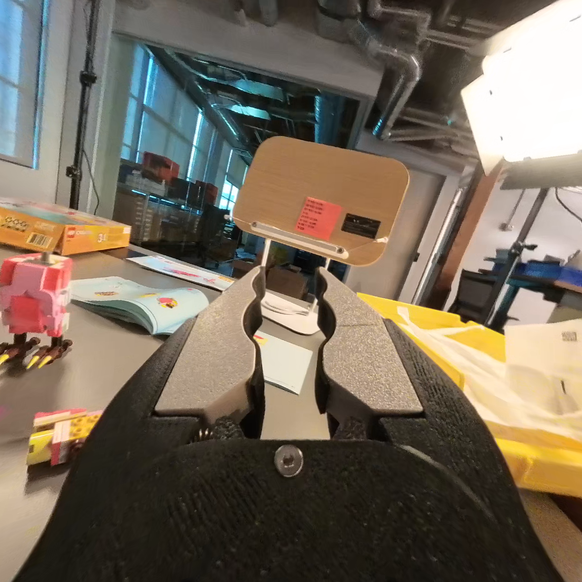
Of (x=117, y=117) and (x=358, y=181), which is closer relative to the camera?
(x=358, y=181)

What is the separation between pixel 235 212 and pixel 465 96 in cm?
59.5

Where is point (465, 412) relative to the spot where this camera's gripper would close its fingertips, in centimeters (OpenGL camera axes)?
(4.5, -4.5, 9.1)

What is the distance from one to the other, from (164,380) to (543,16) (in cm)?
79.9

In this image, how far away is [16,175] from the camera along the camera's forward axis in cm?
251.2

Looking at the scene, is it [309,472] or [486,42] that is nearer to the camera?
[309,472]

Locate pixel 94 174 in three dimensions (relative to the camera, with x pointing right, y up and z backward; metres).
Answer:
(-2.337, 1.384, -2.899)

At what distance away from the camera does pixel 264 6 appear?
2266 millimetres

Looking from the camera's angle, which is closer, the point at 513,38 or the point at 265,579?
the point at 265,579

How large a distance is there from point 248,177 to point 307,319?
0.349 m

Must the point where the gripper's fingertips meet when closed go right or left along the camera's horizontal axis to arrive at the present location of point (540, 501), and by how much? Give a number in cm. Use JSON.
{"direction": "right", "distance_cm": 23.2}

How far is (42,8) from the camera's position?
236.1cm

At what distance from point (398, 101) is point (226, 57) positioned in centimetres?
188.3

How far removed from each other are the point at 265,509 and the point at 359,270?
14.108ft

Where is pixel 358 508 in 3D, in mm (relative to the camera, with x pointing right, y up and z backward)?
(12, -39, -44)

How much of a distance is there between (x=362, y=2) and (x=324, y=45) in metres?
0.436

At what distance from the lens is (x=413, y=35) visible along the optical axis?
7.220 ft

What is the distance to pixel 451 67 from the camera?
267.9cm

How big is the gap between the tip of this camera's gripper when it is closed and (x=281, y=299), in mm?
480

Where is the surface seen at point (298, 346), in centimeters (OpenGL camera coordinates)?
(1.2, -9.0, -39.6)

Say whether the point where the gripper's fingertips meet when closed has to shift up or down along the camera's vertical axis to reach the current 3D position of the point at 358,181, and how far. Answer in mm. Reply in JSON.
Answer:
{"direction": "up", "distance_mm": 215}

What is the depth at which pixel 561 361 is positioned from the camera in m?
0.274

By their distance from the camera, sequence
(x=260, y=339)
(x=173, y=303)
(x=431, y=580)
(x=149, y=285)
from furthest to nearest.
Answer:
(x=149, y=285)
(x=260, y=339)
(x=173, y=303)
(x=431, y=580)

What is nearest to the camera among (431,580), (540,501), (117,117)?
(431,580)

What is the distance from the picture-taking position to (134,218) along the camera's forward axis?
347.6 centimetres

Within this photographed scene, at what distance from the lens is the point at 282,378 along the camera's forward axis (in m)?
0.295

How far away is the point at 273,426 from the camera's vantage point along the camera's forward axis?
21.8cm
